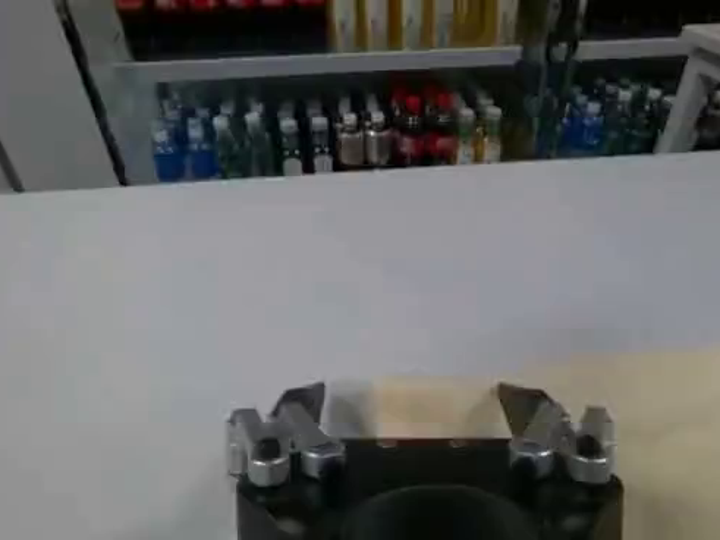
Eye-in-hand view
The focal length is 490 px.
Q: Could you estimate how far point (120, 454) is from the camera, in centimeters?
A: 21.5
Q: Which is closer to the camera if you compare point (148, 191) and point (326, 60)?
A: point (148, 191)
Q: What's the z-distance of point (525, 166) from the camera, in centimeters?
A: 42.9
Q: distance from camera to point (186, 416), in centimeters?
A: 23.1
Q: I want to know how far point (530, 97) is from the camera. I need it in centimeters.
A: 110.3
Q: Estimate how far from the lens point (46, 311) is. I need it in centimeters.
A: 29.5
